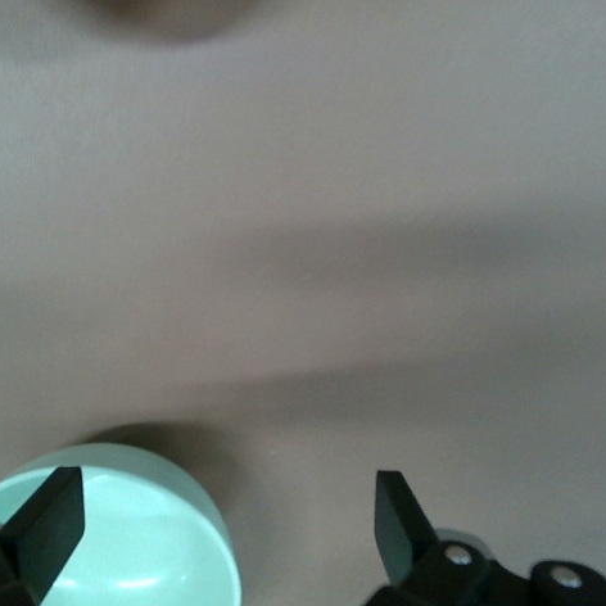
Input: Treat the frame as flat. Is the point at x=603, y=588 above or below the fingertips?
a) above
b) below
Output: b) below
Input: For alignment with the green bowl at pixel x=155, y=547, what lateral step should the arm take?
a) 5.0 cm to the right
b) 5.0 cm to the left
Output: b) 5.0 cm to the left
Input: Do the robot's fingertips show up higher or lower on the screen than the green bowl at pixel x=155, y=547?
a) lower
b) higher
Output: b) higher
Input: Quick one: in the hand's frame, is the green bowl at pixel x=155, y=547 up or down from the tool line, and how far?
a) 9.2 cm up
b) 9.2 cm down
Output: b) 9.2 cm down
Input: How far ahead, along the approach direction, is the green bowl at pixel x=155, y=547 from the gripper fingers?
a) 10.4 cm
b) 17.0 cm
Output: a) 10.4 cm
